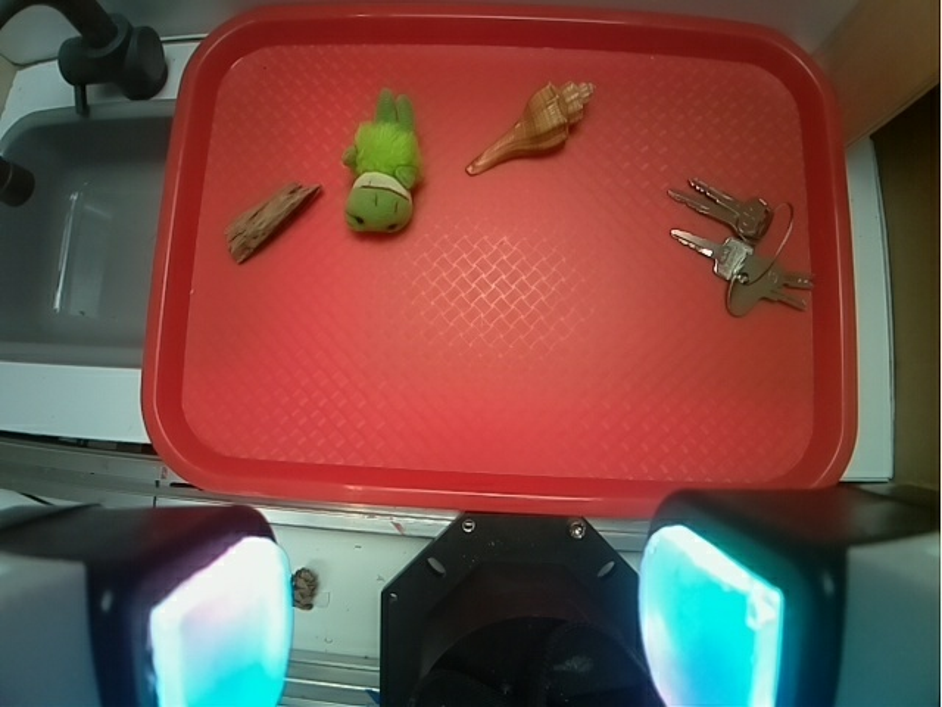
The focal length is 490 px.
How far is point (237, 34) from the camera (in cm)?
30.7
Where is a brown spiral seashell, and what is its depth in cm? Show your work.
Pixel: (533, 127)
Edge pixels: (520, 119), (553, 149)
Span in the image = √((553 − 520)² + (149 − 119)²) = 45 px
Physical span ≈ 2.6 cm
Depth = focal length × physical span / span in the image = 490 × 2.6 / 45 = 28.3 cm
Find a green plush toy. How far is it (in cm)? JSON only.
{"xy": [381, 180], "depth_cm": 27.0}
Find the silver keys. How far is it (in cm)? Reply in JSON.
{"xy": [741, 251], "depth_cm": 28.1}
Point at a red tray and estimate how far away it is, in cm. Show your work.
Pixel: (486, 426)
Edge pixels: (158, 241), (851, 274)
Span in the image = √((851 − 158)² + (274 − 241)²) = 694 px
Physical span ≈ 41.5 cm
Depth = focal length × physical span / span in the image = 490 × 41.5 / 694 = 29.3 cm
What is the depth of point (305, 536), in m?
0.29
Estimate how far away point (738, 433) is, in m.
0.28
